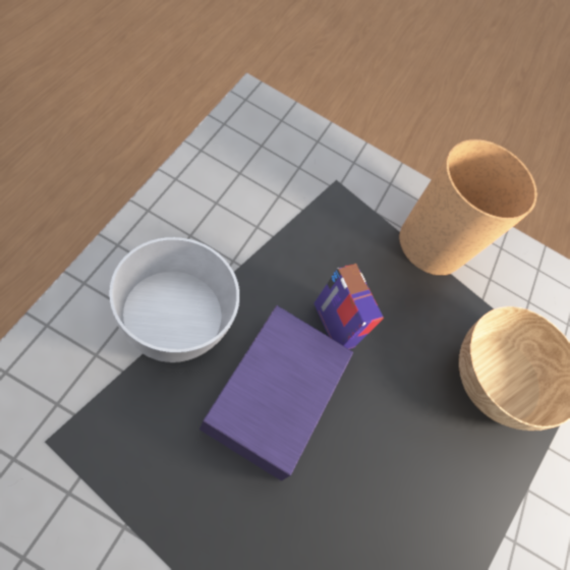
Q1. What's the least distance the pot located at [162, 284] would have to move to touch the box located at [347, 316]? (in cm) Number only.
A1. 8

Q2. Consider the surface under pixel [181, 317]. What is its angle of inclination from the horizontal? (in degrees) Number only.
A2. 0

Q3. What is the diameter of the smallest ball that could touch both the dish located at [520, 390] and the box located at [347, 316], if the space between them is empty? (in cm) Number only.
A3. 10

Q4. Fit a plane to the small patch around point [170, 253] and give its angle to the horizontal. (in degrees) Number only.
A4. 81

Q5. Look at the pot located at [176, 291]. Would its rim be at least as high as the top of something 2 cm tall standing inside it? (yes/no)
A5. Yes

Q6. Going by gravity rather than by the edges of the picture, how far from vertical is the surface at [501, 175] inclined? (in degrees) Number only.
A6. 2

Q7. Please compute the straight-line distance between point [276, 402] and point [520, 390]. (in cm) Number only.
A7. 26

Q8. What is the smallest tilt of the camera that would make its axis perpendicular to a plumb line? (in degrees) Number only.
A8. 59

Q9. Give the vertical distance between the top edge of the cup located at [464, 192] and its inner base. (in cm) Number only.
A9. 11

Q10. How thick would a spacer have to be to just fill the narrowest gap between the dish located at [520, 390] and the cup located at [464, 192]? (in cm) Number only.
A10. 6

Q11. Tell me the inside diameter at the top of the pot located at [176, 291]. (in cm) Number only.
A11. 10

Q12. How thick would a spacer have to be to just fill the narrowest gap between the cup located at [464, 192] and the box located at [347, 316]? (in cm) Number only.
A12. 10

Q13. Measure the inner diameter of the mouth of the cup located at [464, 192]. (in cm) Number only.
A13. 9

